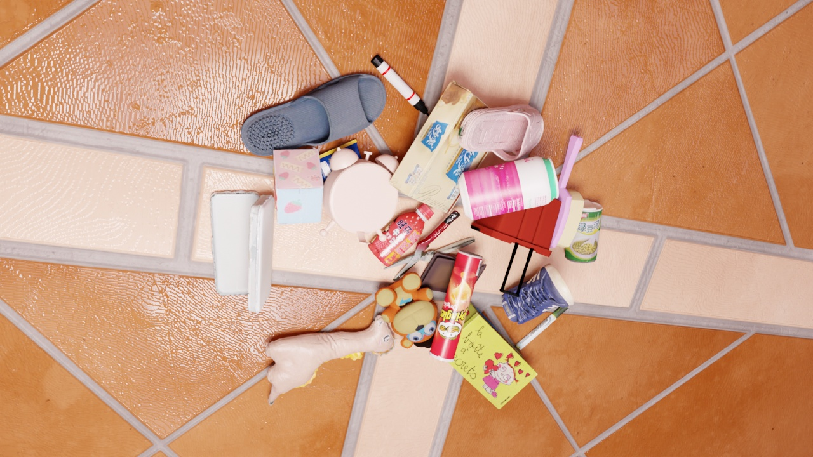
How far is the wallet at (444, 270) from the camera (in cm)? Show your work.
Opposite edges: (427, 264), (478, 279)
Physical size across the line of sight ≈ 10.8 cm
Apparent size = √((478 − 427)² + (279 − 264)²) = 53 px
Focal length ≈ 580 px
Depth = focal length × physical size / apparent size = 580 × 10.8 / 53 = 118.2 cm
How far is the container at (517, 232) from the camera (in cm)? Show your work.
Opposite edges: (471, 227), (560, 203)
Physical size across the line of sight ≈ 18.3 cm
Apparent size = √((560 − 471)² + (227 − 203)²) = 92 px
Depth = focal length × physical size / apparent size = 580 × 18.3 / 92 = 115.4 cm
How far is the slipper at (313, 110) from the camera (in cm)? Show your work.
Opposite edges: (243, 143), (385, 90)
Physical size across the line of sight ≈ 25.9 cm
Apparent size = √((385 − 243)² + (143 − 90)²) = 152 px
Depth = focal length × physical size / apparent size = 580 × 25.9 / 152 = 98.8 cm
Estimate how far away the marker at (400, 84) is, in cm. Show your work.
Opposite edges: (373, 57), (428, 115)
Physical size across the line of sight ≈ 14.2 cm
Apparent size = √((428 − 373)² + (115 − 57)²) = 80 px
Depth = focal length × physical size / apparent size = 580 × 14.2 / 80 = 103.0 cm
